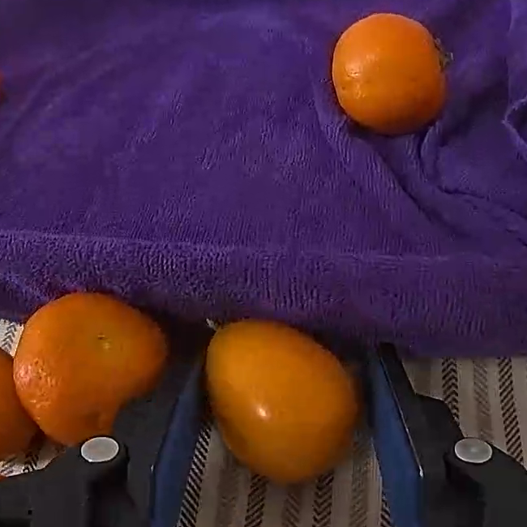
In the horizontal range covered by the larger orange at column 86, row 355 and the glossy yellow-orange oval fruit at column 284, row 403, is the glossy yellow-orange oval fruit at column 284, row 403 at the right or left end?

Right.

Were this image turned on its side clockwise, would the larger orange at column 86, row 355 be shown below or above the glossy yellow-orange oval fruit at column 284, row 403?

Above.

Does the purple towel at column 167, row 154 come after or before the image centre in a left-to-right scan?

Before.

